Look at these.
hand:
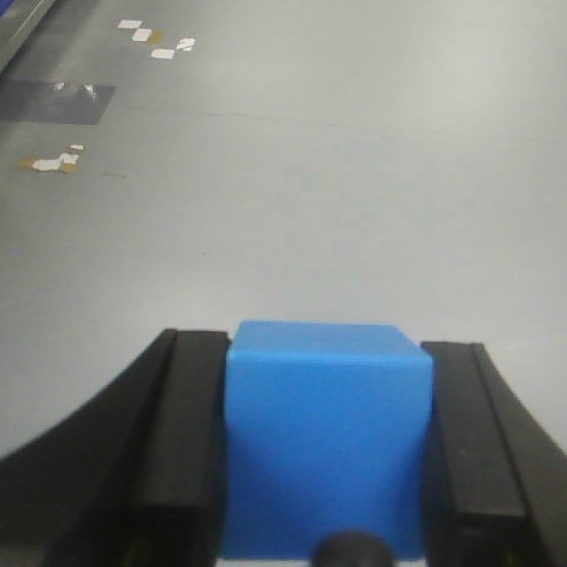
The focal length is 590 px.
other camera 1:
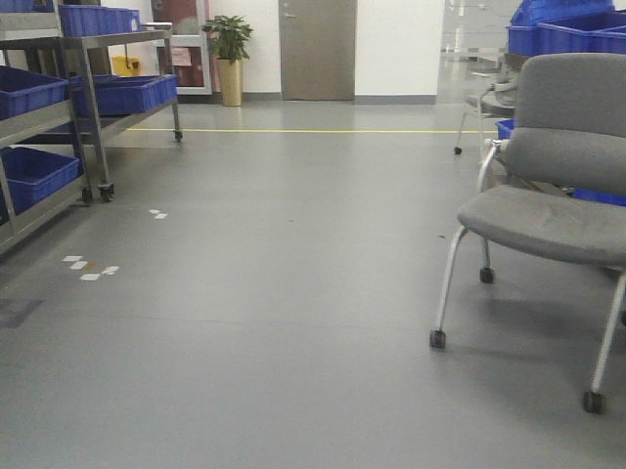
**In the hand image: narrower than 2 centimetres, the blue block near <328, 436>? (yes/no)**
No.

